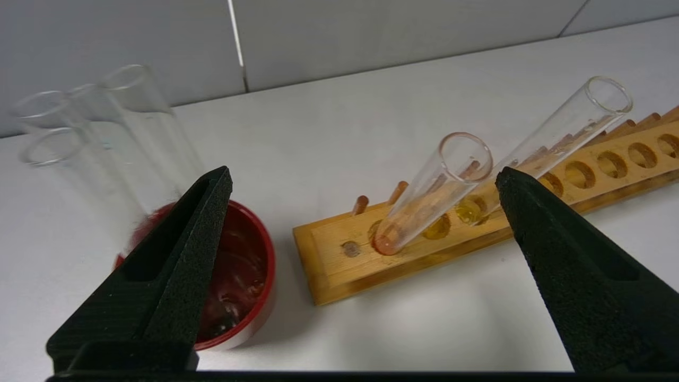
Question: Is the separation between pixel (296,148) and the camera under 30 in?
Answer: yes

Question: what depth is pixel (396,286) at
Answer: about 10.7 in

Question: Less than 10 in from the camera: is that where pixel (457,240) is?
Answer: yes

